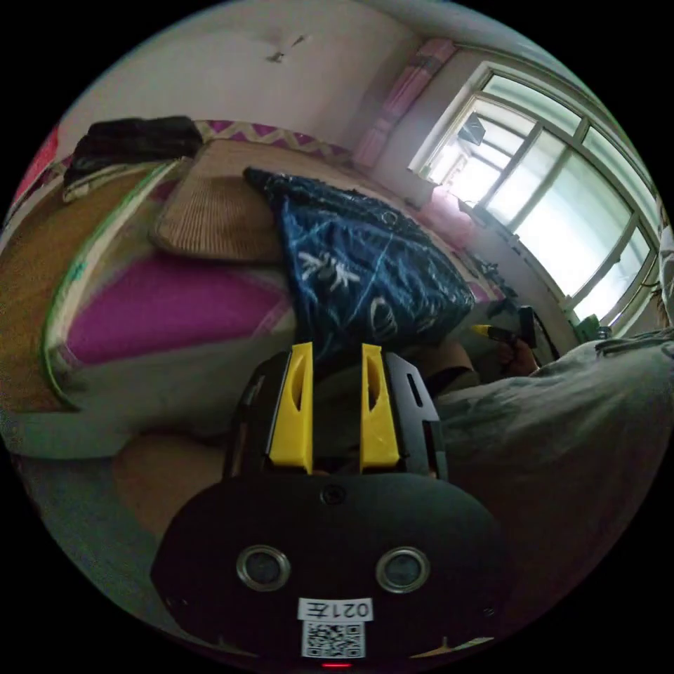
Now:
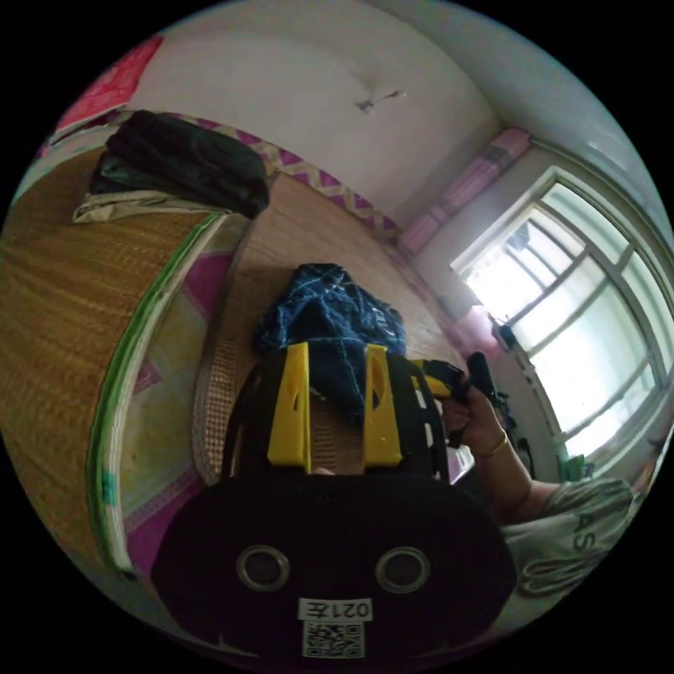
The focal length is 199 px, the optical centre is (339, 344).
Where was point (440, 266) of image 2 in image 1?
[399, 171]
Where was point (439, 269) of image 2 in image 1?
[398, 175]
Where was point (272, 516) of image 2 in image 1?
on the gripper
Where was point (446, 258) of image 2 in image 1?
[402, 162]
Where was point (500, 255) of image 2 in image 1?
[458, 143]
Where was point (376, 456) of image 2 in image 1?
on the gripper
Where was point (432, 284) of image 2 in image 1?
[395, 189]
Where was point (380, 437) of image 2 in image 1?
on the gripper
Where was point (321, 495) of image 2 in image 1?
on the gripper
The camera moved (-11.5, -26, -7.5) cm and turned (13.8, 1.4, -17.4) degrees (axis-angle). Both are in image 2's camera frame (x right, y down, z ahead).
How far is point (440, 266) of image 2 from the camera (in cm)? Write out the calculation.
In image 1: (399, 171)
Lens distortion: too large to triangulate
Depth ≈ 199.1 cm
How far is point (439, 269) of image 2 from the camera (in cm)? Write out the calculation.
In image 1: (398, 175)
Lens distortion: too large to triangulate
Depth ≈ 200.6 cm
